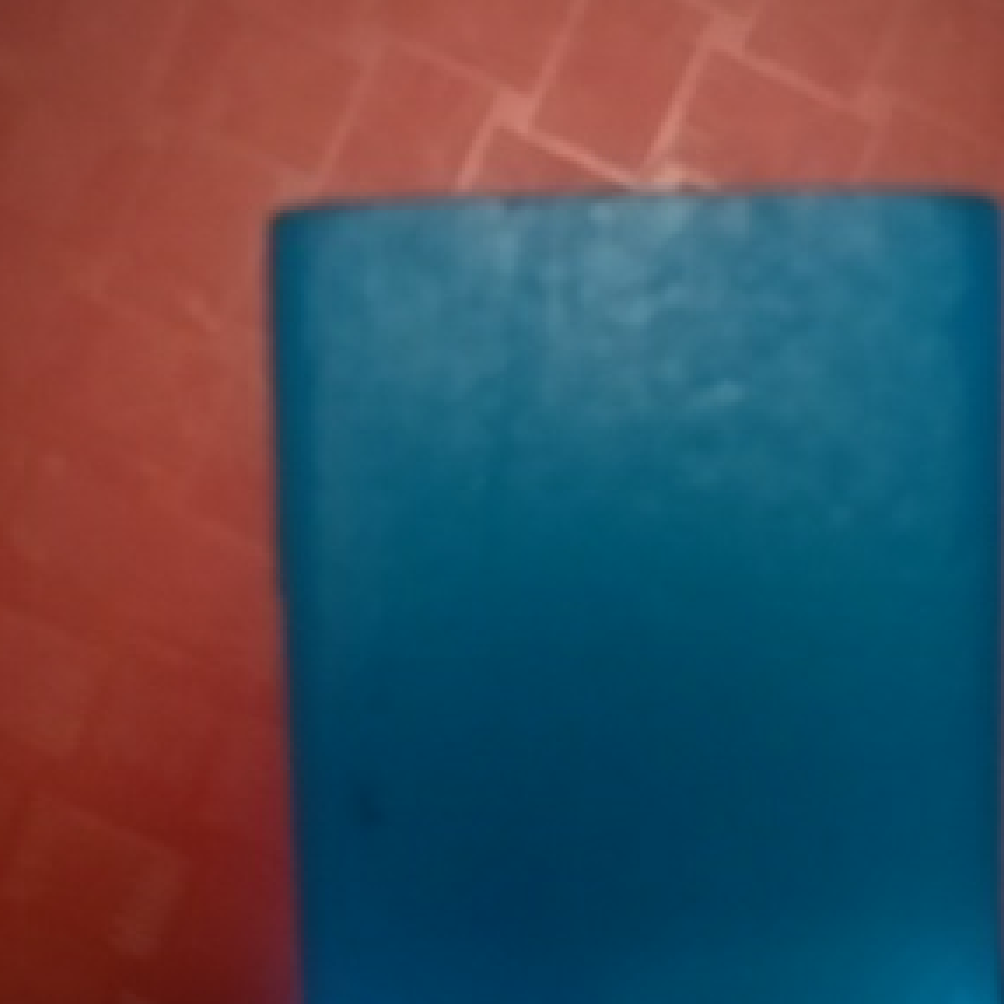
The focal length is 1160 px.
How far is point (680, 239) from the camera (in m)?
0.042
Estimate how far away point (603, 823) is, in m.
0.044
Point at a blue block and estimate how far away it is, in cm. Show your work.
Pixel: (638, 467)
Opposite edges: (299, 852), (1002, 843)
Apparent size = √((1002 − 299)² + (852 − 843)²) = 703 px
Physical size ≈ 2.7 cm
Depth = focal length × physical size / apparent size = 1160 × 2.7 / 703 = 4.5 cm
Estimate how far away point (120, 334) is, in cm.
5.7
